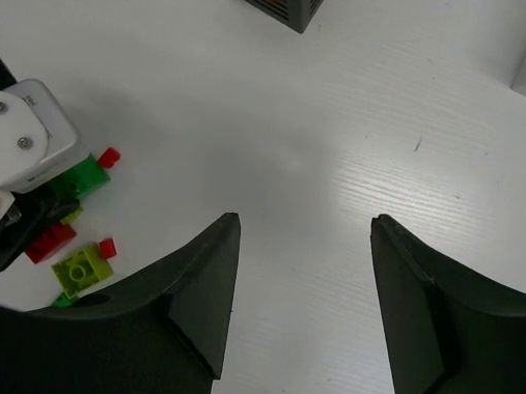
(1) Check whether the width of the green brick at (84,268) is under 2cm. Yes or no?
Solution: no
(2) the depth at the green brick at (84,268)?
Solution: 33.6cm
